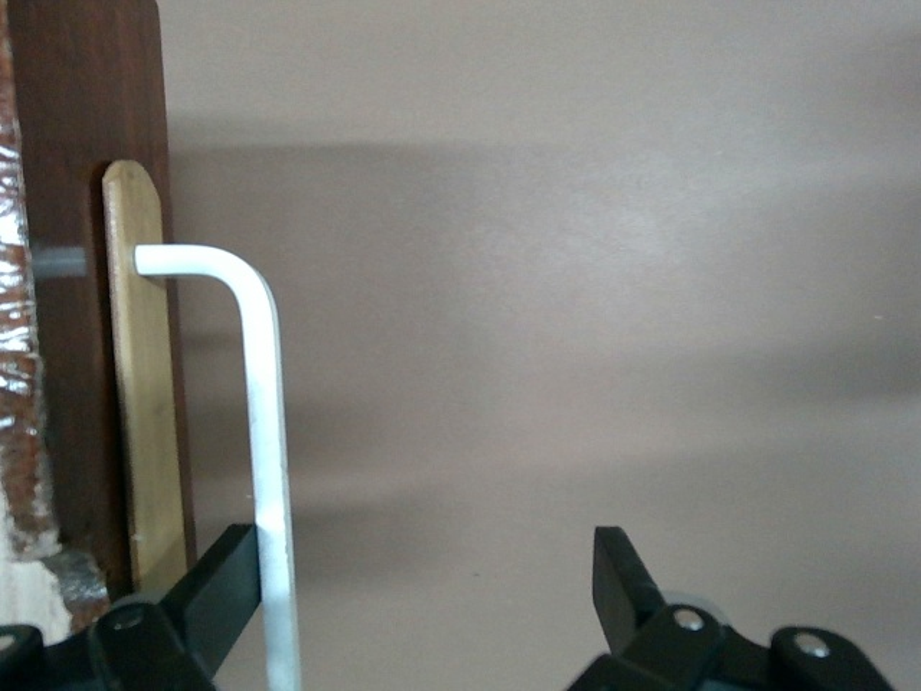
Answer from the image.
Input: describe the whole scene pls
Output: The left side has a dark brown panel with a light wooden strip and a curved white bar, next to a rough edge with something shiny on it. Black gripper parts with screws show in both bottom corners. The rest is a smooth beige-grey surface with soft shadows and a faint sheen.
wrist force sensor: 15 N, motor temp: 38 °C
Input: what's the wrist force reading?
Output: The wrist force sensor reads 15 N.
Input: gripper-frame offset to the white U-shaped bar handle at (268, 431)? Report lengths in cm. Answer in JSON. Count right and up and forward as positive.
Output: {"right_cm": -3.8, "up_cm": 4.5, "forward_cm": -2.3}
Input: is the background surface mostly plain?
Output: Yes, mostly plain.
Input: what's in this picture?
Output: A bent white bar sticks out from a light wooden strip on a dark brown panel, with black gripper parts at the bottom and a plain beige-grey surface behind.
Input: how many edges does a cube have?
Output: A cube has 12 edges.
